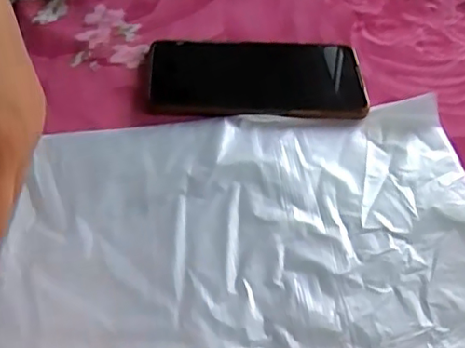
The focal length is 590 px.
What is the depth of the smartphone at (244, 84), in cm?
45.2
